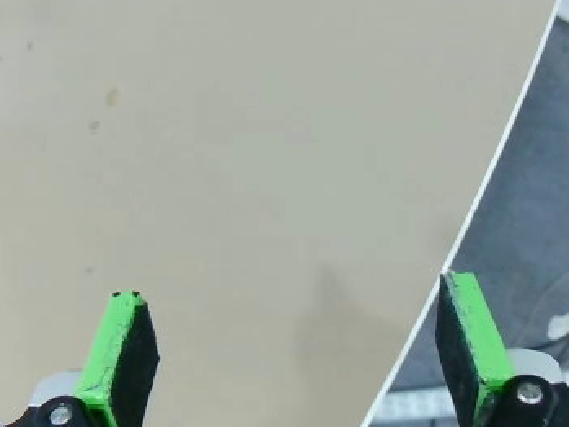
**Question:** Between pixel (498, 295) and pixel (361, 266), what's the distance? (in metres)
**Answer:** ~0.972 metres

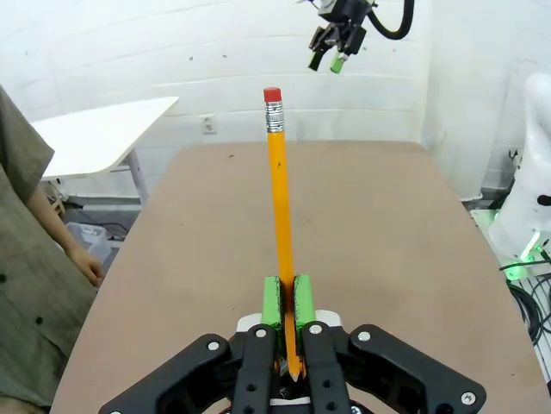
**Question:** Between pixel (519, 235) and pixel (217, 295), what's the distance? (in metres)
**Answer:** ~0.626 metres

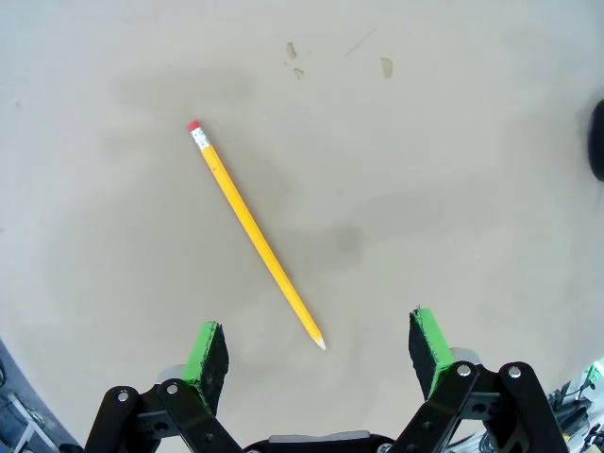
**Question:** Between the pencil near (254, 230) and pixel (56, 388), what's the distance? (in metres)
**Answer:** ~0.254 metres

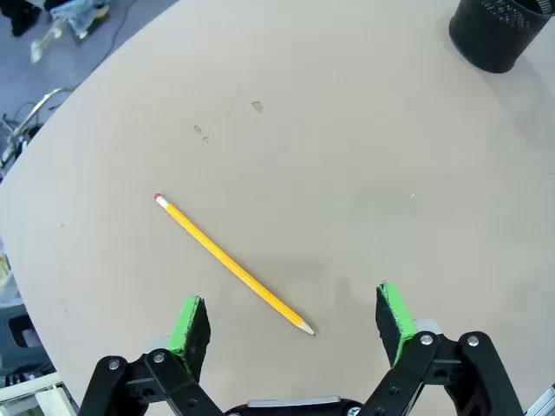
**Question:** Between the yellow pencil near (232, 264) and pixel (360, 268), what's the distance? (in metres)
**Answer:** ~0.103 metres

